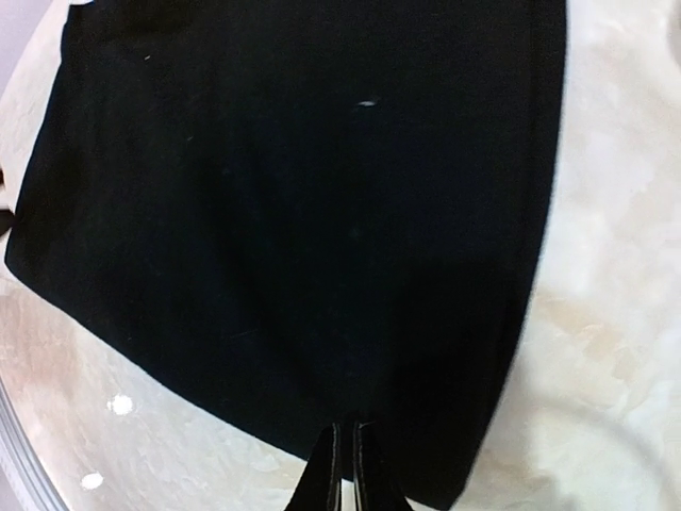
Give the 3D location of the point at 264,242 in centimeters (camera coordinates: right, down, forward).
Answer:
(-2.9, -0.5, 13.4)

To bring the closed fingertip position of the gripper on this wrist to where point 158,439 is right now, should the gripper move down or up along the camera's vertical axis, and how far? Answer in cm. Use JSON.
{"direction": "down", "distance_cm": 3.9}

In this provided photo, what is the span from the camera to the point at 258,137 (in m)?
0.139

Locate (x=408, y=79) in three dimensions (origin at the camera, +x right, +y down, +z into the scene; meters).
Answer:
(0.024, -0.063, 0.119)

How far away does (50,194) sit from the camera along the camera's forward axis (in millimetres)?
205

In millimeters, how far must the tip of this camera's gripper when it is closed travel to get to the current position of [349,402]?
24

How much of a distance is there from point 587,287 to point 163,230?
0.565 feet

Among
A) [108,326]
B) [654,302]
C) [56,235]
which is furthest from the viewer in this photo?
[56,235]

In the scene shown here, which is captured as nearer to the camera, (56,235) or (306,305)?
(306,305)

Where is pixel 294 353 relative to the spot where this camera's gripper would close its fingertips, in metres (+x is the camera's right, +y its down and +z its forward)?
(-0.018, -0.017, 0.033)

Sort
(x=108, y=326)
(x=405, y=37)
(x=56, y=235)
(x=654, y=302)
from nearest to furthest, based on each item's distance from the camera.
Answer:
(x=654, y=302), (x=405, y=37), (x=108, y=326), (x=56, y=235)

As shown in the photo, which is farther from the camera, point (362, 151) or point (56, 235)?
point (56, 235)

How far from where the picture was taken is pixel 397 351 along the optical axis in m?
0.113

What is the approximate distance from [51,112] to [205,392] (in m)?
0.276

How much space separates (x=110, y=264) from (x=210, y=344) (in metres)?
0.083

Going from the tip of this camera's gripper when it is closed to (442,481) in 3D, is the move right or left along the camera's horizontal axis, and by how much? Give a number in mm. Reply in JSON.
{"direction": "right", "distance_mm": 33}

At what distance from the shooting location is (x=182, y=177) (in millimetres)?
154

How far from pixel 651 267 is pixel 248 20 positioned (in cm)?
19.4

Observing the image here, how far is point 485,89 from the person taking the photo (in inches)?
4.26

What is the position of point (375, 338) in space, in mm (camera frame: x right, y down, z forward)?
(11, 27, 116)

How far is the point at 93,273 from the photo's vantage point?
0.174 metres

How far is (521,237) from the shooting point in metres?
0.103

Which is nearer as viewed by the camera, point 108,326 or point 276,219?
point 276,219

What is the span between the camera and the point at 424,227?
11.3cm

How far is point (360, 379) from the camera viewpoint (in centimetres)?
11.6

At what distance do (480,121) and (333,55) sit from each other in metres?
0.063

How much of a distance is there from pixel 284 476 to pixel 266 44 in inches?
7.17
